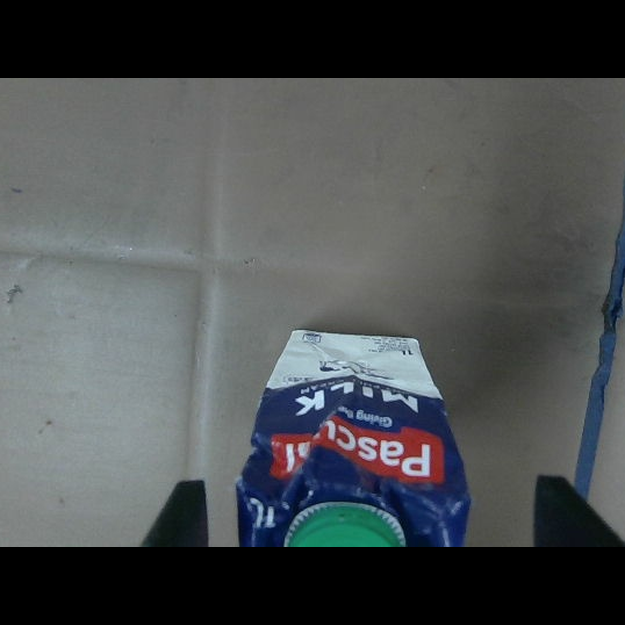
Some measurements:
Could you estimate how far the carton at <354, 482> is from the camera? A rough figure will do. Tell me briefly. The depth is 145 millimeters.
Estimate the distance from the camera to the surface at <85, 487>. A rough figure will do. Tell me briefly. Estimated at 349 millimeters.
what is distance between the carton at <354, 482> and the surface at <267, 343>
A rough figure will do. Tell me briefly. Approximately 186 millimeters.
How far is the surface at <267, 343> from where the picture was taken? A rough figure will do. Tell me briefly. Looks like 325 millimeters.
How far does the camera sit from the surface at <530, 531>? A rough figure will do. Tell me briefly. Roughly 335 millimeters from the viewpoint.
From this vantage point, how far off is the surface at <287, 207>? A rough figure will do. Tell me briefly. Estimated at 311 millimeters.
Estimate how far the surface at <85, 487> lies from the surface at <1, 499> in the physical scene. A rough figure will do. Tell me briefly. Straight line: 57 millimeters.
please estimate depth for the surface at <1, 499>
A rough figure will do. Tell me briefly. 354 millimeters or so.
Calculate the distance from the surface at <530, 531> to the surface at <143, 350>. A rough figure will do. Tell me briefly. Roughly 264 millimeters.
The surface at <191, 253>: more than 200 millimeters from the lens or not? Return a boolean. True
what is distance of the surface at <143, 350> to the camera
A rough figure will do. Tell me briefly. Depth: 331 millimeters.
